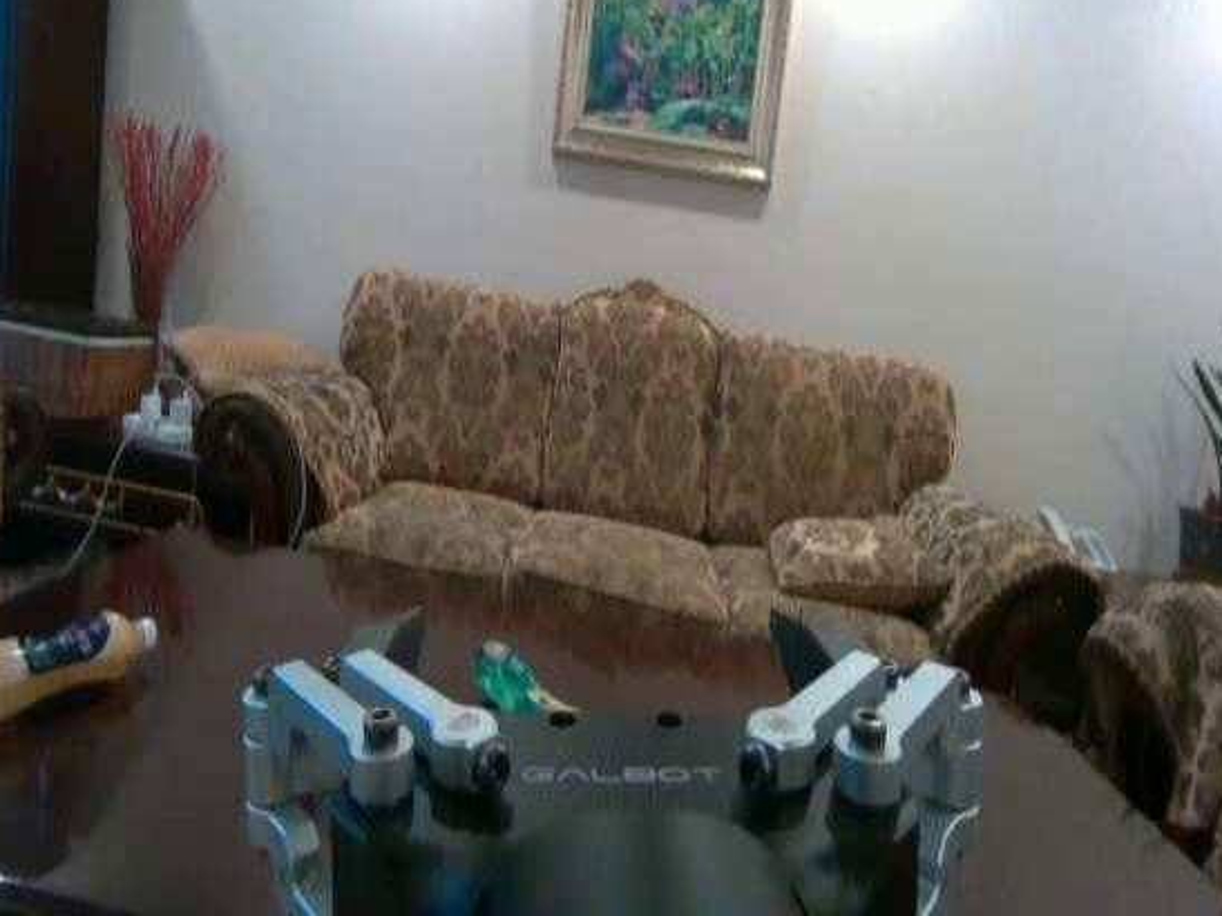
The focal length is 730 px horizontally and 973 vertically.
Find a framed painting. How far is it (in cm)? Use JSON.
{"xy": [680, 10], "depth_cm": 263.0}
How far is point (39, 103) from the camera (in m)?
2.571
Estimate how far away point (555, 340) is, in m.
2.475
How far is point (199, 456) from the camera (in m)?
1.936
